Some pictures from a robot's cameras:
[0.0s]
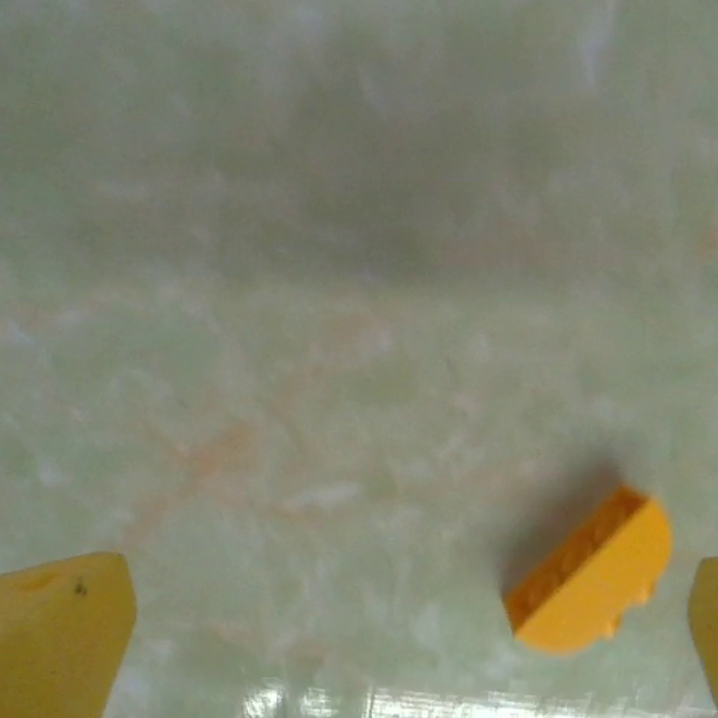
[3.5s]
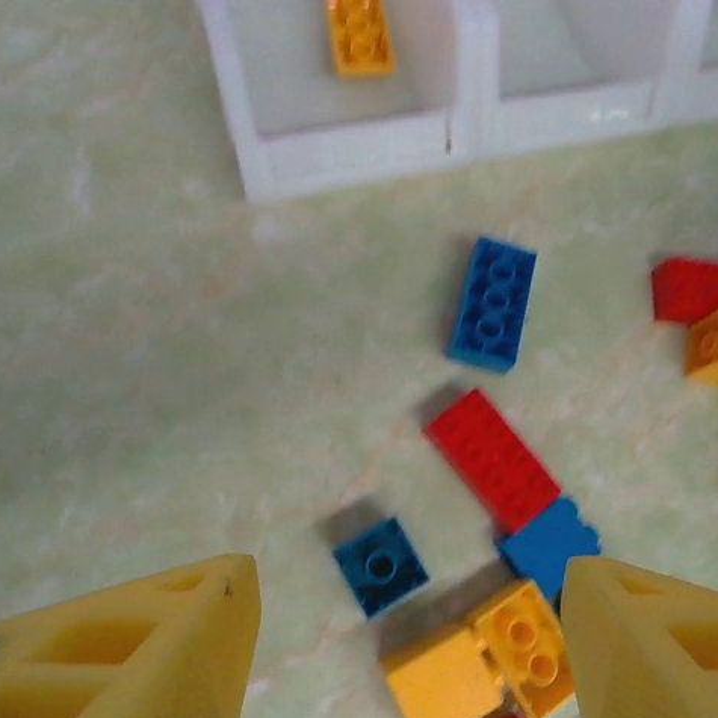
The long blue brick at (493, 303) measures 36 mm across.
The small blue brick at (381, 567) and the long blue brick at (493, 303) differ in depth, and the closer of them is the small blue brick.
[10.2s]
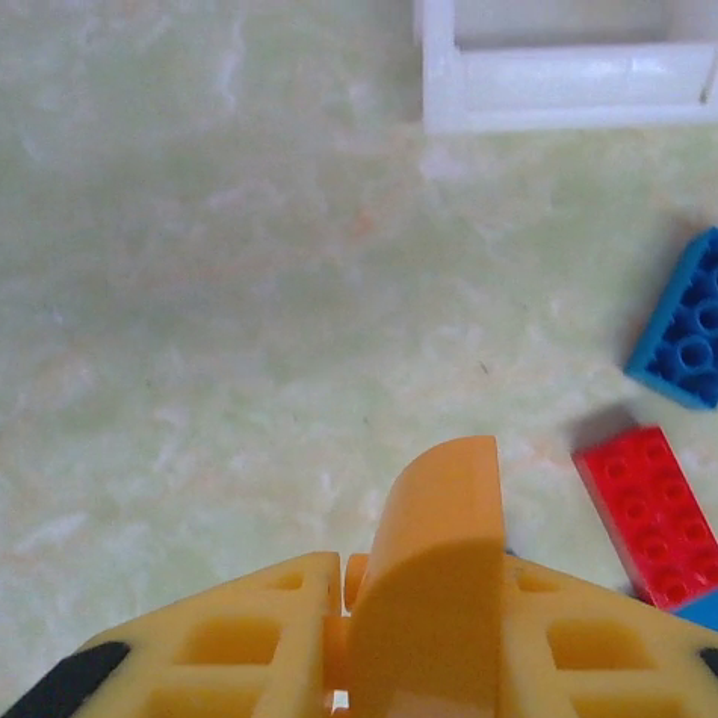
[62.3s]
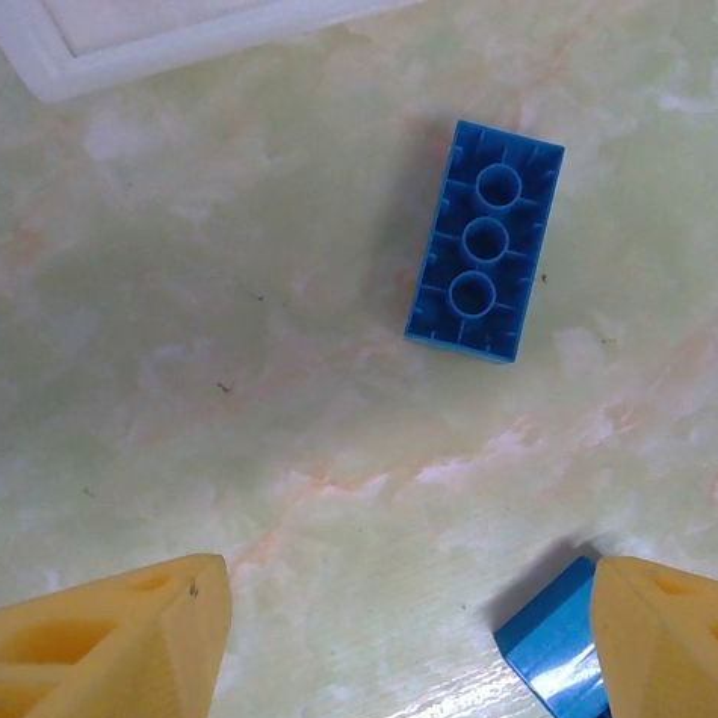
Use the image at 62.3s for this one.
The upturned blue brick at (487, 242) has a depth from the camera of 173 mm.
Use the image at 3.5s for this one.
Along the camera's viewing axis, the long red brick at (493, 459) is 277 mm out.
